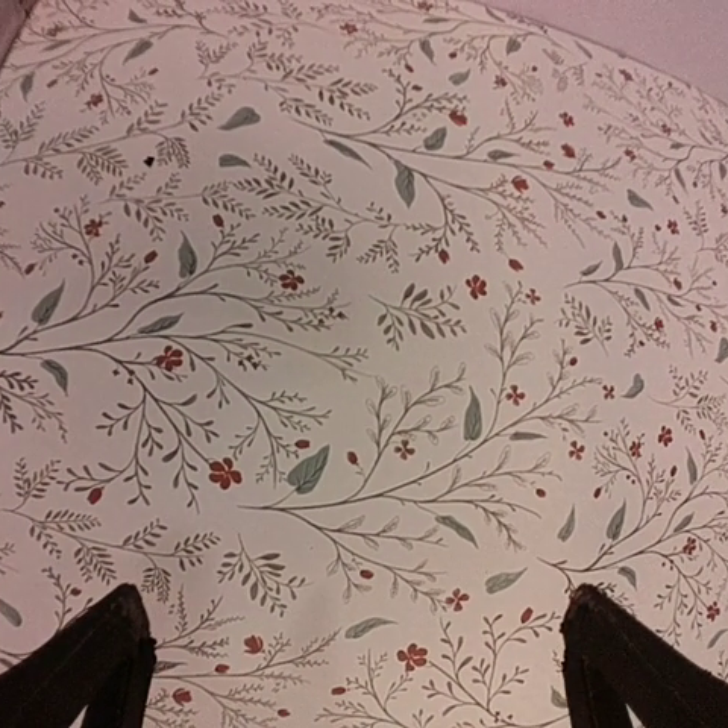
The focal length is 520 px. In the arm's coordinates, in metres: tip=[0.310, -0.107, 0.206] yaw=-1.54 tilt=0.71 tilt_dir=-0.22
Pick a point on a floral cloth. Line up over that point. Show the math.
Floral cloth: pixel (329, 304)
Where the gripper would land: (282, 531)
Offset right in the image: about 0.026 m
Offset up in the image: about 0.140 m
Image right, in the arm's axes = (cos(yaw), sin(yaw)) = (cos(-1.54), sin(-1.54)) = (0.031, -1.000)
Image up, in the arm's axes = (-sin(yaw), cos(yaw)) = (1.000, 0.031)
Move = offset right * image right + offset up * image up = 0.026 * (0.031, -1.000) + 0.140 * (1.000, 0.031) = (0.141, -0.022) m
Goal = tip + move = (0.310, -0.107) + (0.141, -0.022) = (0.451, -0.129) m
Length of the move = sqrt(0.141^2 + (-0.022)^2) = 0.143 m
Lined up to begin with (within 0.02 m)? 0.143 >= 0.02, so no
